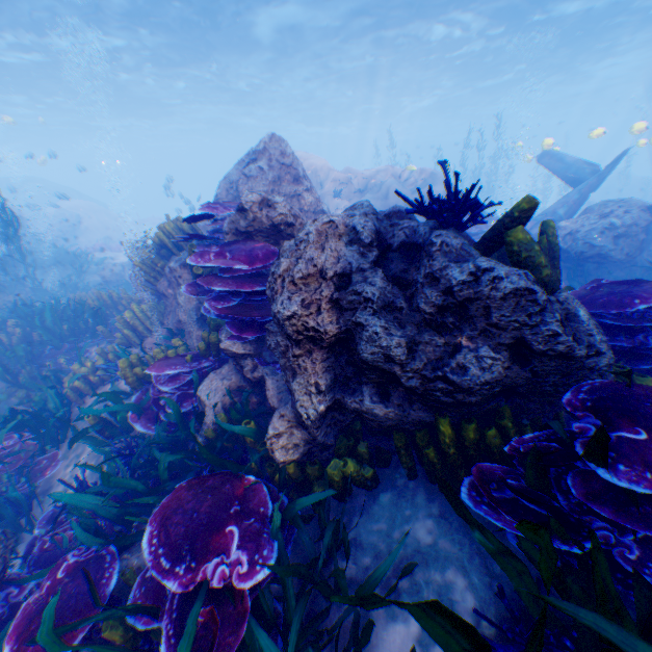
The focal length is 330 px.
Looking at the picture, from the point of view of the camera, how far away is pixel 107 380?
6.17m

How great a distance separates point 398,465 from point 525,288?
2.07 m

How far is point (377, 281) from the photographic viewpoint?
250 cm

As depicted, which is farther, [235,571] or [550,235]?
[550,235]

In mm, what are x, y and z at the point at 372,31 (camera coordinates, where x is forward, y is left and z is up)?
(21330, -3034, 19000)

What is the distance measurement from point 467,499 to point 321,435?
1.31m

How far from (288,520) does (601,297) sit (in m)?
3.69

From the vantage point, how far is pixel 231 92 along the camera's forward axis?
1256 inches

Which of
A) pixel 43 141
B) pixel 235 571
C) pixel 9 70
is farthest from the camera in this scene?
pixel 43 141

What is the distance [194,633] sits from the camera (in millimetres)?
2050

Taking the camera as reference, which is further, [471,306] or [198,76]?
[198,76]

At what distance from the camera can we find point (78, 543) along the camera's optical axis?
3472 millimetres

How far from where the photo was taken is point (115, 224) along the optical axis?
29471 millimetres

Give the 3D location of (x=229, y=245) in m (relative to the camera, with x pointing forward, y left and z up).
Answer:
(3.85, 1.12, 0.93)

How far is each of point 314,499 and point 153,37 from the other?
27921mm

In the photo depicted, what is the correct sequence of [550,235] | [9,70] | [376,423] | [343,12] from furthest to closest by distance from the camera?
[9,70]
[343,12]
[550,235]
[376,423]

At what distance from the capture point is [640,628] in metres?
1.41

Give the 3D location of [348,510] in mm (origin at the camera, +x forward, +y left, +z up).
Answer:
(3075, -212, -1694)

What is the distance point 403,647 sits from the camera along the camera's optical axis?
2112 millimetres

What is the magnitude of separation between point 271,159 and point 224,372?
508cm

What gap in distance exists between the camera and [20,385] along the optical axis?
6.59m

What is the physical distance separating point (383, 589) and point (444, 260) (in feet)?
7.91

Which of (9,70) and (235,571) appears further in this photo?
(9,70)
